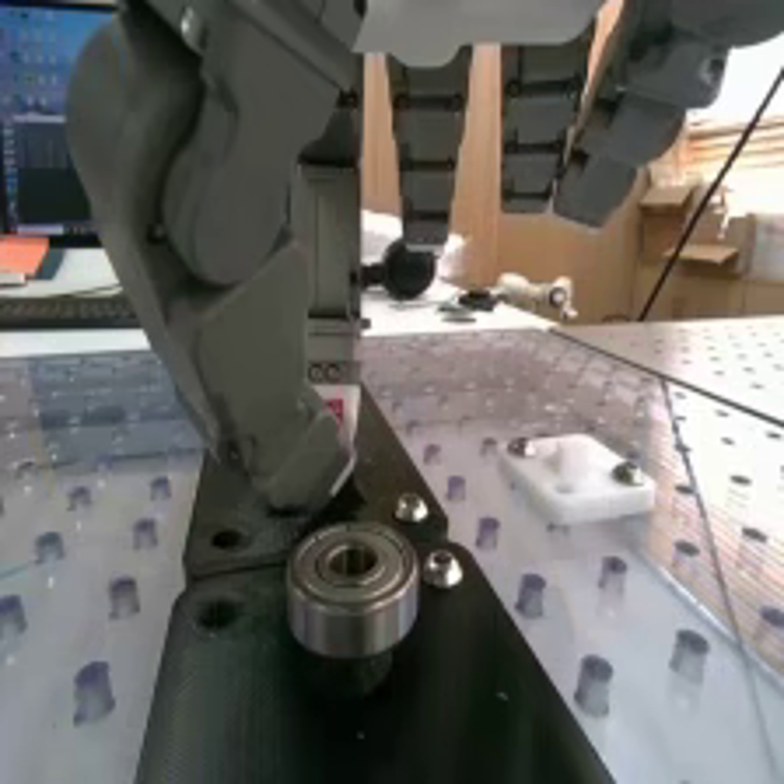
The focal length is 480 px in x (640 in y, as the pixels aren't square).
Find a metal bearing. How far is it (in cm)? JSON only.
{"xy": [351, 589], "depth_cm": 8.0}
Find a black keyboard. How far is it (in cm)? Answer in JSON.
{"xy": [43, 313], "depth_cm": 74.5}
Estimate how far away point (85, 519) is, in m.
0.148
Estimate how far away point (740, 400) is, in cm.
25.5
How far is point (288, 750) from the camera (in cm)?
7.4
